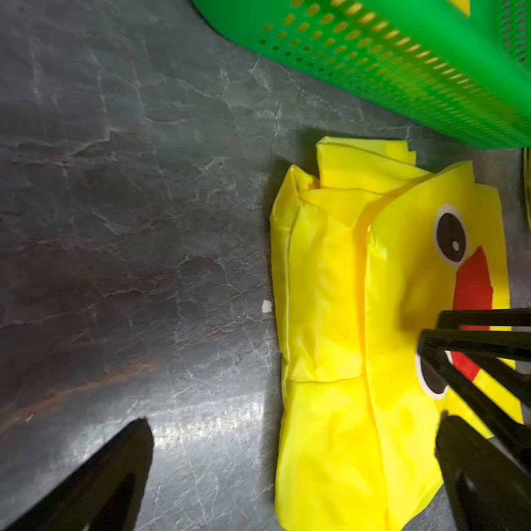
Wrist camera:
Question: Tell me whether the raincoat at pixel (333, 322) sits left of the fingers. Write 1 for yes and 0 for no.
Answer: 0

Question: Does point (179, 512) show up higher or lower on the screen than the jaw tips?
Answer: lower

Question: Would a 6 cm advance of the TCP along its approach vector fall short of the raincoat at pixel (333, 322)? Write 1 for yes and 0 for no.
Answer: 1

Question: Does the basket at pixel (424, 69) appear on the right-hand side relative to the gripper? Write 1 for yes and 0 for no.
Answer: 1

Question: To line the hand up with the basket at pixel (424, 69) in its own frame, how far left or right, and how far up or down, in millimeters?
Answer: right: 64 mm and up: 102 mm

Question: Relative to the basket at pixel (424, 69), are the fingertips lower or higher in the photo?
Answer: lower

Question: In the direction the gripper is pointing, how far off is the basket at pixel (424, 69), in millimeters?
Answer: 109 mm

